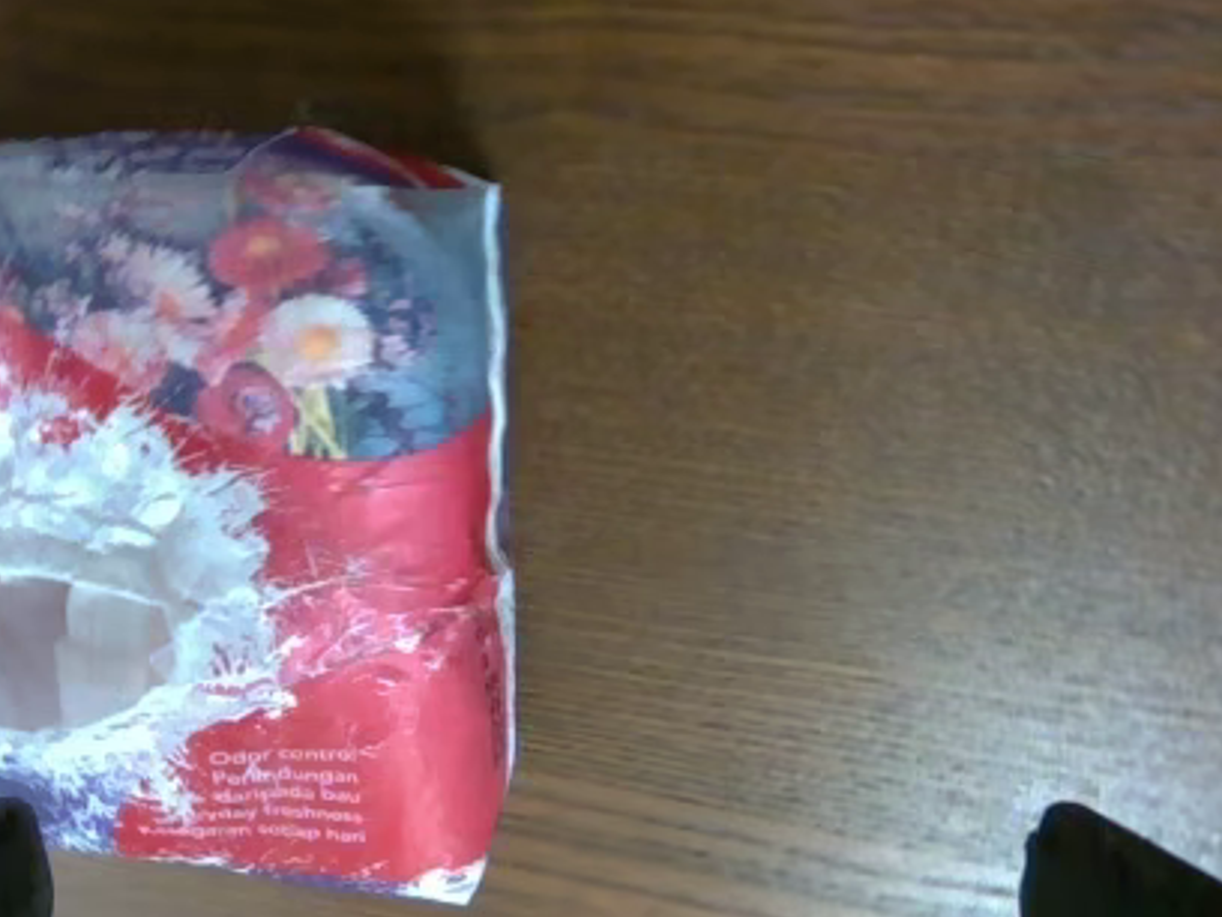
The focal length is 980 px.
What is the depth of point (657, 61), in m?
0.164
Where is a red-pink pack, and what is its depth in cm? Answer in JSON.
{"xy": [97, 367], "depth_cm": 13.6}
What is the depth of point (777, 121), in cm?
16.4
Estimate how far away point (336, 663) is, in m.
0.144
